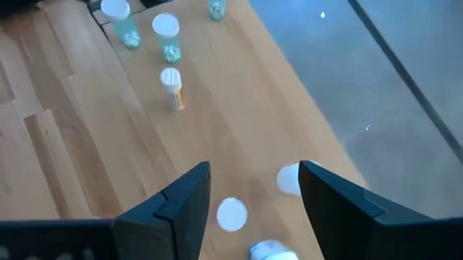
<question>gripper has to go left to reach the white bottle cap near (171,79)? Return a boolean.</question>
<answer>True</answer>
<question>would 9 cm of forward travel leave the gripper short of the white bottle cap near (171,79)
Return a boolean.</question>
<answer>True</answer>
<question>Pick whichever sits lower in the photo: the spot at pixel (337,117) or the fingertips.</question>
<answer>The fingertips</answer>
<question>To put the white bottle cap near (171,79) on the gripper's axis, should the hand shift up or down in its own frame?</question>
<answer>Up</answer>
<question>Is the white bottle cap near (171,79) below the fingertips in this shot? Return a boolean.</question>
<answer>False</answer>
